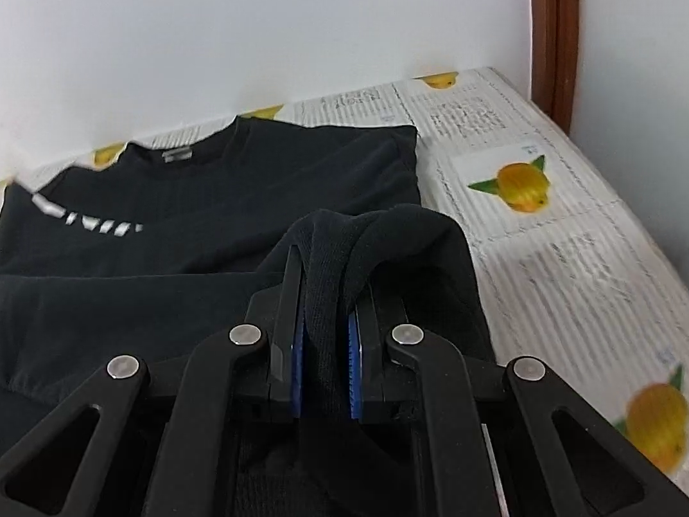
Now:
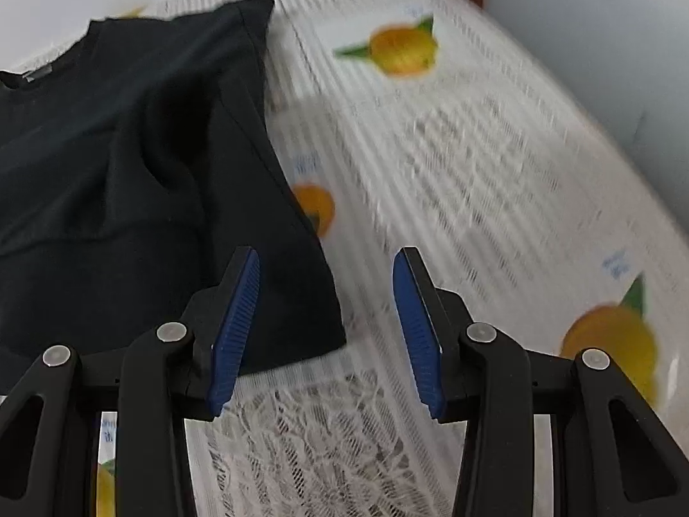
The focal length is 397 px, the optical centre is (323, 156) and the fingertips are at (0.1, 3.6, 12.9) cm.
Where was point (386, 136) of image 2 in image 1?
[515, 262]
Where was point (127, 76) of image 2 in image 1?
[285, 179]
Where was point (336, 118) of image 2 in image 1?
[478, 245]
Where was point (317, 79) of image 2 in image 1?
[459, 209]
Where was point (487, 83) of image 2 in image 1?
[586, 219]
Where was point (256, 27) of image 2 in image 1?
[409, 157]
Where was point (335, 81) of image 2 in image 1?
[474, 212]
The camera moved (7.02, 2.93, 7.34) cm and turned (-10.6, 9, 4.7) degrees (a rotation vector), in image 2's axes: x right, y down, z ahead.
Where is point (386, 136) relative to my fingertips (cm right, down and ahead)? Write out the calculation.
Same point in image 1: (515, 262)
Lens distortion: too large to triangulate
Estimated depth: about 23.1 cm
Right of the camera = (x - centre x) * depth / focal length = (386 - 323) * 23.1 / 397 = 3.7 cm
Down from the camera = (y - centre y) * depth / focal length = (136 - 156) * 23.1 / 397 = -1.2 cm
From the fingertips = (right, down, depth) - fingertips = (3.7, -1.2, 23.1) - (0.1, 3.6, 12.9) = (3.6, -4.8, 10.2) cm
Between the fingers? no
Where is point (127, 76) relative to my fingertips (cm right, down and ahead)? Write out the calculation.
Same point in image 1: (285, 179)
Lens distortion: too large to triangulate
Estimated depth: about 30.5 cm
Right of the camera: about -16.8 cm
Down from the camera: about -6.9 cm
From the fingertips = (right, down, depth) - fingertips = (-16.8, -6.9, 30.5) - (0.1, 3.6, 12.9) = (-16.9, -10.5, 17.6) cm
Between the fingers? no
